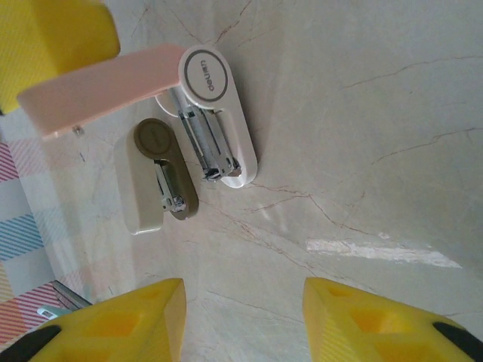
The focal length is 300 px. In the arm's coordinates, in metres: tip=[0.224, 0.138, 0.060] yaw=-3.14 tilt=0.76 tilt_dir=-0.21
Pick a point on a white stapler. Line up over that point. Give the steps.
White stapler: at (219, 121)
Going straight down, the gripper lands at: (324, 233)
Offset right in the picture ≈ -0.046 m
Offset up in the picture ≈ 0.046 m
Picture right, in the arm's axes = (cos(yaw), sin(yaw)) = (cos(-3.14), sin(-3.14)) = (-1.000, -0.002)
Picture up, in the arm's axes = (-sin(yaw), cos(yaw)) = (0.002, -1.000)
Move = offset right × picture right + offset up × picture up = -0.046 × (-1.000, -0.002) + 0.046 × (0.002, -1.000) = (0.046, -0.046) m
Goal = tip + move = (0.224, 0.138) + (0.046, -0.046) = (0.270, 0.092) m
Distance to move = √(0.046² + (-0.046)²) = 0.065 m
Lined up before the move (within 0.02 m)? 0.065 ≥ 0.02, so no
